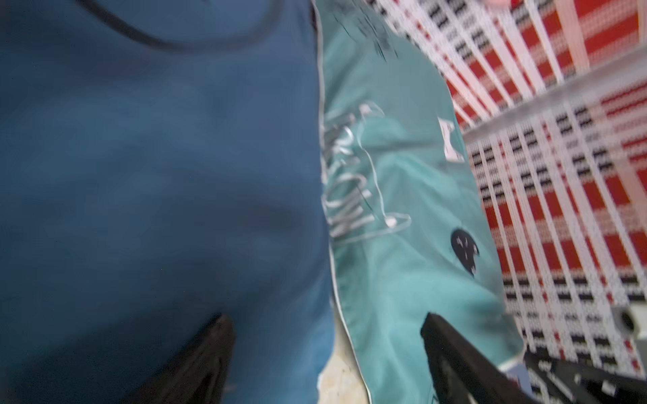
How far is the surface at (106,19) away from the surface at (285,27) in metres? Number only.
0.101
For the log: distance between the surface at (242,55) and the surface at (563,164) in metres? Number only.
0.763
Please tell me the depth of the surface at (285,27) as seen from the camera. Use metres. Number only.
0.157
